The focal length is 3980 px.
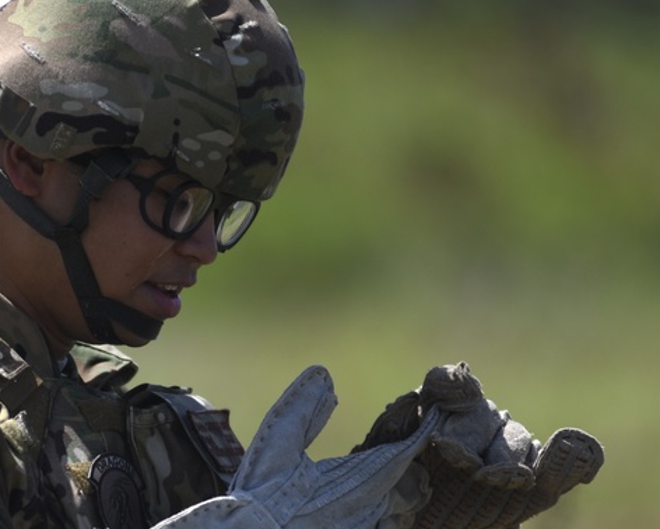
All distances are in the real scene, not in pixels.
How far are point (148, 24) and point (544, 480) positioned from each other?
881 millimetres

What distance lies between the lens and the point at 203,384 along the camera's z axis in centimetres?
3763

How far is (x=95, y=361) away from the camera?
6399 millimetres

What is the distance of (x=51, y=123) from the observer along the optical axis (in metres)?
5.78

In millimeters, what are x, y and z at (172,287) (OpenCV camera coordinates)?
(-241, 35, 6100)

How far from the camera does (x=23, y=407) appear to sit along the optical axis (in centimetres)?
556

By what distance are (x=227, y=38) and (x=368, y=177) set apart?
187 ft

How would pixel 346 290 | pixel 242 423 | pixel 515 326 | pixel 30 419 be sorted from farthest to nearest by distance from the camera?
pixel 346 290
pixel 515 326
pixel 242 423
pixel 30 419

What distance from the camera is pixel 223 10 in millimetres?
5926

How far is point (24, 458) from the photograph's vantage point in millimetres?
5419

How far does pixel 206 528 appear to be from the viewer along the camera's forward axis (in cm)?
521

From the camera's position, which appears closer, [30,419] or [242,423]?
[30,419]

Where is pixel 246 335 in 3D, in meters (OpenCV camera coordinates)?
(-1.07, 0.91, 51.14)

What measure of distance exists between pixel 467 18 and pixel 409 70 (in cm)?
394

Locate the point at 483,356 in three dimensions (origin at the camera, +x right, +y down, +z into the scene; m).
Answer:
(1.67, 1.00, 43.36)

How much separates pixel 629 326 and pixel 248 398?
43.2 feet

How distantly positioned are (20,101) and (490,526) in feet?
3.10

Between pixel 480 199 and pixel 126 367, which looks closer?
pixel 126 367

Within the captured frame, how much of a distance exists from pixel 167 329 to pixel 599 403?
14638mm

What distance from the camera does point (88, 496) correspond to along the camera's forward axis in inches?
224

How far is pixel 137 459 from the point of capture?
5.98 meters

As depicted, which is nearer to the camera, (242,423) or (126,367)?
(126,367)

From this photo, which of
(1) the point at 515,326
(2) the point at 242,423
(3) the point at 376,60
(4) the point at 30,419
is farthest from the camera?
(3) the point at 376,60
